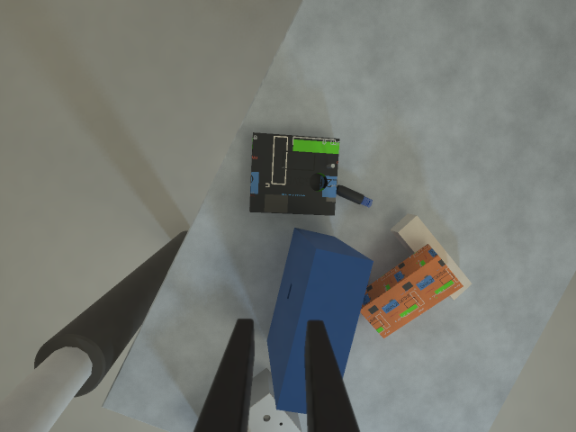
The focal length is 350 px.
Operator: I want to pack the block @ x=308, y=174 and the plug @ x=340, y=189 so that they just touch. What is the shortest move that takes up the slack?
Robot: about 0.4 centimeters
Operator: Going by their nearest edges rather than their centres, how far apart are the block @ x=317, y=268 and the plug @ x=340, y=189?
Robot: about 5.7 centimeters
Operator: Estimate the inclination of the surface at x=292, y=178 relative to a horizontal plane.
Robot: about 0 degrees
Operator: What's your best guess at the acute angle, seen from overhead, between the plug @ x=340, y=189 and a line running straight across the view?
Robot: about 23 degrees
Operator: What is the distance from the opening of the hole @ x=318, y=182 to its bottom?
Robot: about 1.7 centimeters
